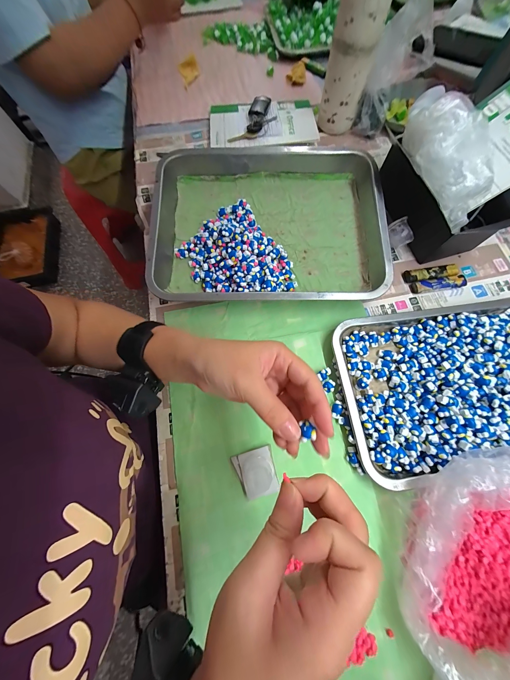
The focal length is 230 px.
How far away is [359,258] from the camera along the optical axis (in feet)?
1.24

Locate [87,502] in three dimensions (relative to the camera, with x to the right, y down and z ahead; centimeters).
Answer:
(-11.7, 11.4, 16.2)

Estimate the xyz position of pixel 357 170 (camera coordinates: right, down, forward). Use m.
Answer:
(0.173, -0.286, 0.393)

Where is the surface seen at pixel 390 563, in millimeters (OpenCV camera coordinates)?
(147, 243, 252)

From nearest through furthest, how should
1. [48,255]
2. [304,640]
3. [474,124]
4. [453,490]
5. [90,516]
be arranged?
[304,640], [90,516], [453,490], [474,124], [48,255]

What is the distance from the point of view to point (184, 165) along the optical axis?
40.7 centimetres

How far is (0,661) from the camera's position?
0.12 meters

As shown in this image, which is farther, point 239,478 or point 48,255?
point 48,255

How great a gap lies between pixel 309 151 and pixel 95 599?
0.58m

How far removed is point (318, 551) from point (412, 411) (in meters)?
0.24

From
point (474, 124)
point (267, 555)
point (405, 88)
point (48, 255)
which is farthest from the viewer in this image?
point (48, 255)

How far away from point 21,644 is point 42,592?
2.0 cm

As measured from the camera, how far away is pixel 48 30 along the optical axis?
52.1cm

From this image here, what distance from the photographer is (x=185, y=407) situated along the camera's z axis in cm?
31.1

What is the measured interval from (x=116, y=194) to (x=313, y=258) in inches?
32.43

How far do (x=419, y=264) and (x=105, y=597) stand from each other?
52.9cm

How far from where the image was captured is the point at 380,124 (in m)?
0.41

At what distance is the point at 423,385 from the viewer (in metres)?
0.30

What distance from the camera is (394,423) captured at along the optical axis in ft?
0.92

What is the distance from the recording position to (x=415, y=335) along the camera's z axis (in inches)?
12.95

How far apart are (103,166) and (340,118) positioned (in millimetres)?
738

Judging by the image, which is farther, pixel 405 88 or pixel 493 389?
pixel 405 88

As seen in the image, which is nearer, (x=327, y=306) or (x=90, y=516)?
(x=90, y=516)
